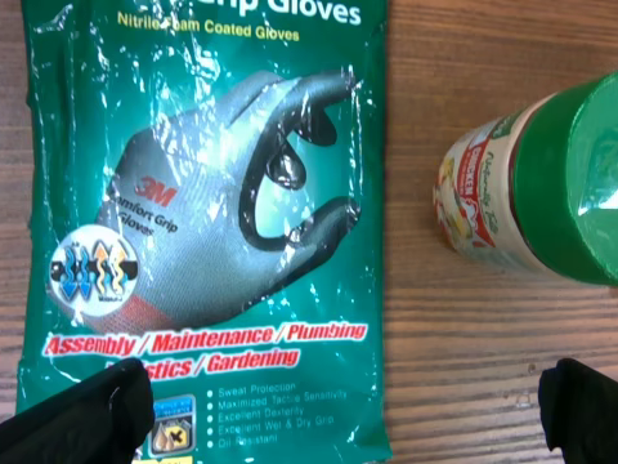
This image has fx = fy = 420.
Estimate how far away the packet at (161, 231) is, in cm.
15.5
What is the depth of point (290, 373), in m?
0.163
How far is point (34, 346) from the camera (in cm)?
14.4
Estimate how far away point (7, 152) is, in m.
0.154
